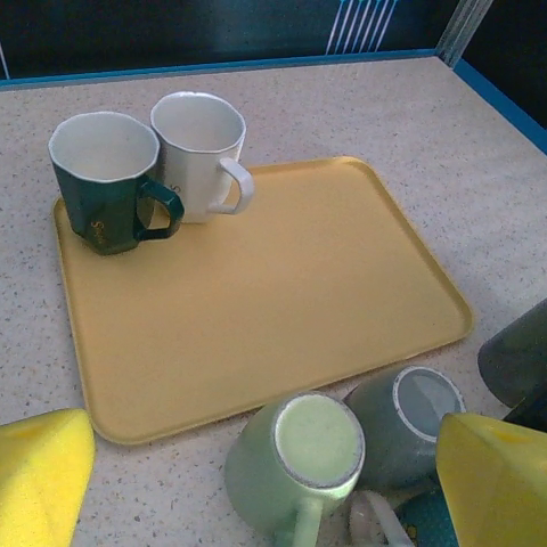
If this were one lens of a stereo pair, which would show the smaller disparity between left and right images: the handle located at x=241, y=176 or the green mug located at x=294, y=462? the handle
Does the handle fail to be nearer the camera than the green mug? yes
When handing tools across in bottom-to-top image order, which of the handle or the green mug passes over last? the handle
